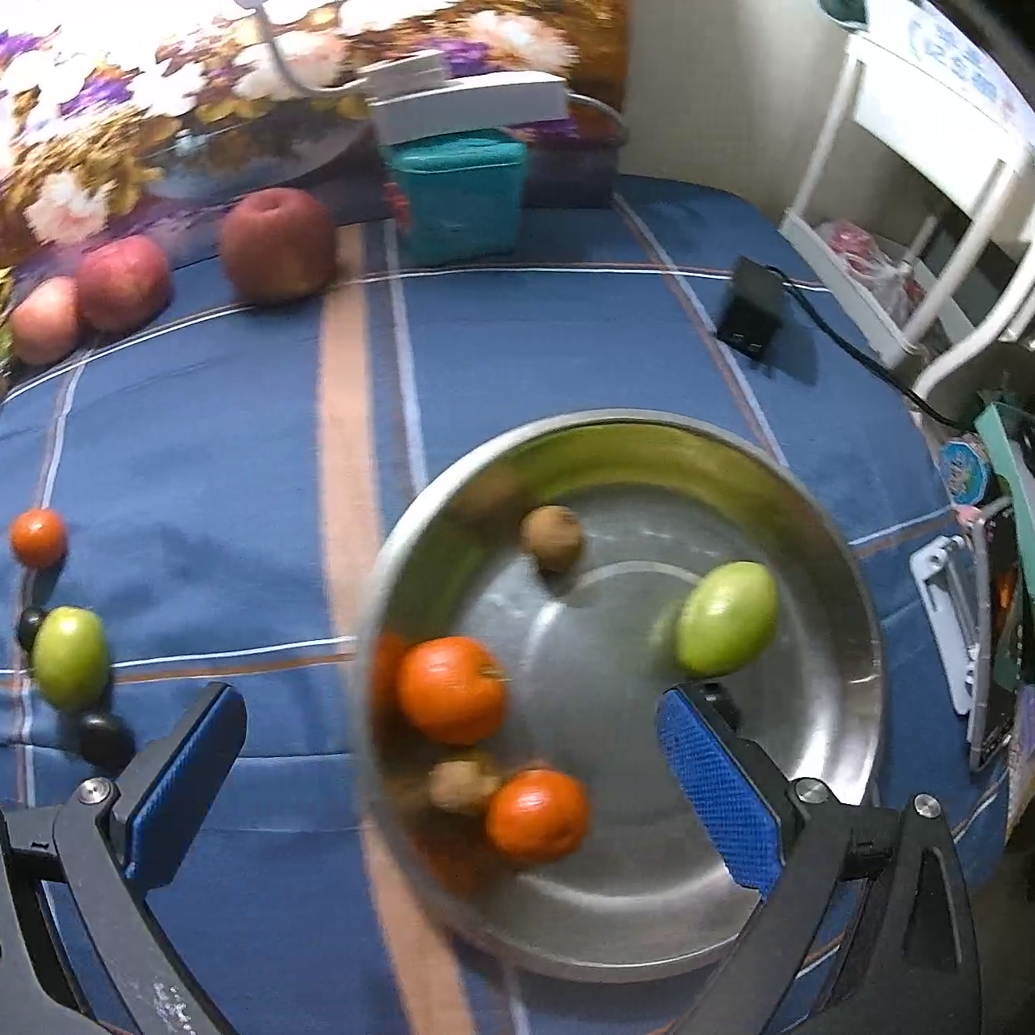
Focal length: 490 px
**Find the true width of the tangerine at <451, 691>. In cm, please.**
3.7 centimetres

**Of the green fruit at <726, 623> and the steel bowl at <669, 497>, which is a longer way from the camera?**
the steel bowl

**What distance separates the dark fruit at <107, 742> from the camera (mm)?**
164 millimetres

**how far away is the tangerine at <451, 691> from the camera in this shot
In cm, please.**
15.7 centimetres

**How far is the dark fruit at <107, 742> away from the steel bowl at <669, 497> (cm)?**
28.2 centimetres

